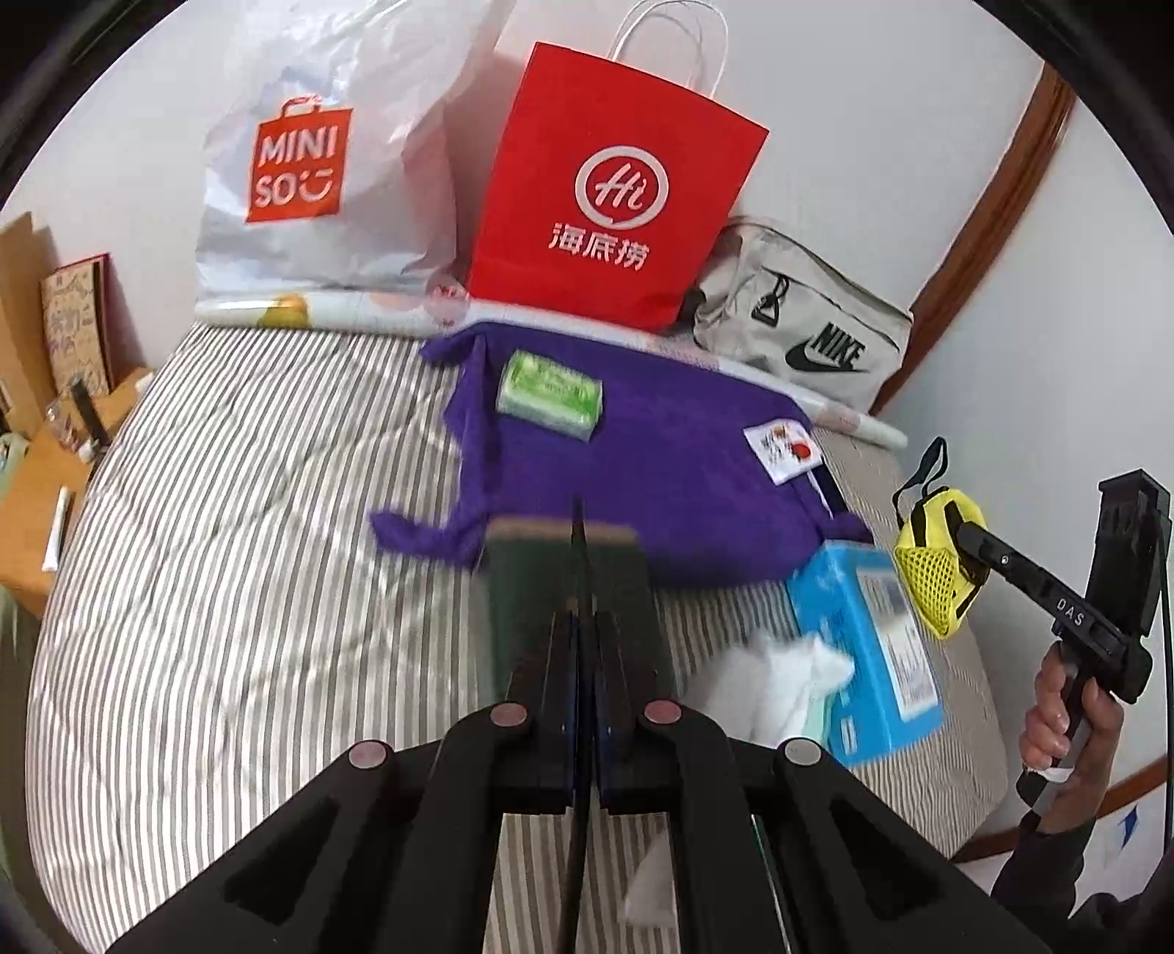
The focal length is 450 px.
how far away is the pouch at (x=936, y=566) from the camera in this shot
I need it in cm. If it isn't there, say "absent".

Around 17.3cm.

Where in the image do you see the purple towel, and how far from the camera (in cm)? If it isn't there, say "absent".

(x=646, y=463), 34.8cm

Find a red paper bag and give the pixel. If it isn't there, say "absent".

(x=610, y=191)

